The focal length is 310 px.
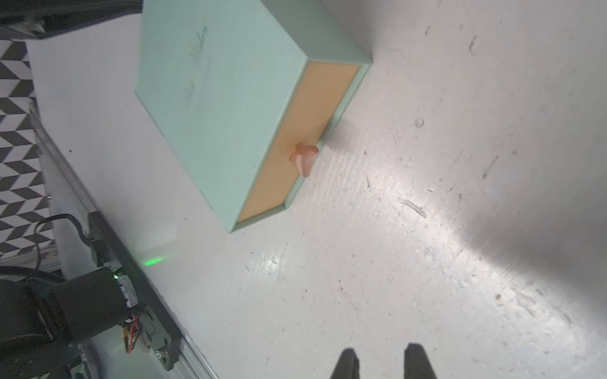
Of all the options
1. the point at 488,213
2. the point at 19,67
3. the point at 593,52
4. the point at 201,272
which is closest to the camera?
the point at 593,52

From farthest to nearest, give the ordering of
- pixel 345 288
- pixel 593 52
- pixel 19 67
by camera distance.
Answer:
pixel 19 67 → pixel 345 288 → pixel 593 52

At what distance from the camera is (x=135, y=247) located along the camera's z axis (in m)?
0.350

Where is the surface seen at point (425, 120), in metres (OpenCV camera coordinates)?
(0.043, -0.023, 0.105)

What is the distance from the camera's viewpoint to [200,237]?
0.798ft

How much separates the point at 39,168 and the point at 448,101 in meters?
0.761

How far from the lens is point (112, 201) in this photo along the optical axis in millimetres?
369

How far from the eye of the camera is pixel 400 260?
129mm

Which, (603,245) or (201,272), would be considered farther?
(201,272)

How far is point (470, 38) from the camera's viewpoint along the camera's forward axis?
3.49 inches

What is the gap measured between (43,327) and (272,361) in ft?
0.915

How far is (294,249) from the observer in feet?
0.567

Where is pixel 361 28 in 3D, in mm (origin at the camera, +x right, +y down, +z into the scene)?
(22, -56, 114)

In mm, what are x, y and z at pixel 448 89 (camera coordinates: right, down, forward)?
(48, -31, 97)

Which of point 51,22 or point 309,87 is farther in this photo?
point 51,22

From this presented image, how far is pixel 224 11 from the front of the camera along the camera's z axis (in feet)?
0.390

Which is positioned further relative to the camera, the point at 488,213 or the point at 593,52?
the point at 488,213

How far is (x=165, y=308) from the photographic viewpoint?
0.340 meters

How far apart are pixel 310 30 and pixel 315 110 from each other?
27mm

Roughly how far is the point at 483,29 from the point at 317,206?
0.097m

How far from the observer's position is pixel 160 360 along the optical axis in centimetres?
37.8

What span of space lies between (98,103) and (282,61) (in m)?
0.288

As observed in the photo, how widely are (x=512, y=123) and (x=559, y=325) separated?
0.208 feet
